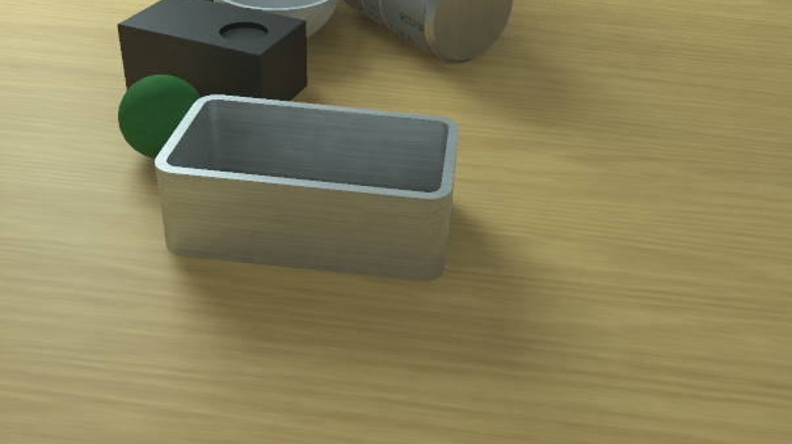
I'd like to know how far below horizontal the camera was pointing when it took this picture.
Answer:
about 37 deg
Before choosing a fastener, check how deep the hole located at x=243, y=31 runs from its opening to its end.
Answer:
about 0.004 metres
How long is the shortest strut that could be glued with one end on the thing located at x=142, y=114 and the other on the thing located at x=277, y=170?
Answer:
about 0.010 metres
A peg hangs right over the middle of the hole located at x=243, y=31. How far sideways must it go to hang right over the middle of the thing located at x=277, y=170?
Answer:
about 0.128 metres
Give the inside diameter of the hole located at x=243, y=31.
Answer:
about 0.027 metres
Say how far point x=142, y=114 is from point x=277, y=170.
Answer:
about 0.070 metres
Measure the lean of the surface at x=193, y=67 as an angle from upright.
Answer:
about 0 deg
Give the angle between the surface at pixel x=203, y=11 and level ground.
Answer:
about 0 deg
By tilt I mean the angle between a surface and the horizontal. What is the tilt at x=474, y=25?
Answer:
about 90 deg
